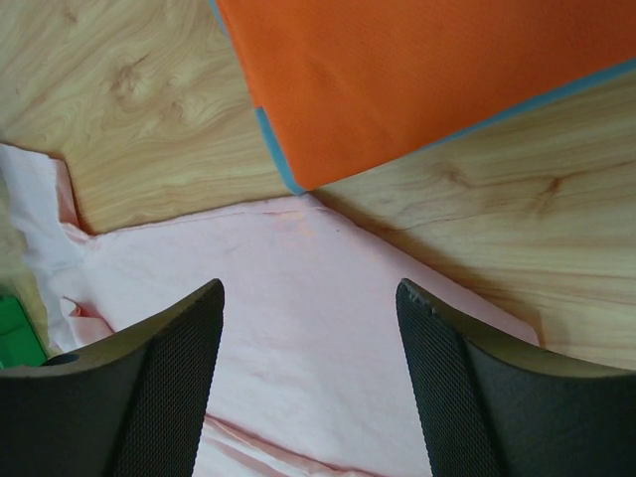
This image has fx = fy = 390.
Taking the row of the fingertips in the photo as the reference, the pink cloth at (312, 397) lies below it.
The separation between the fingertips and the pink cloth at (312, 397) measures 17.1 centimeters.
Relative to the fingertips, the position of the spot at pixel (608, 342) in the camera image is lower.
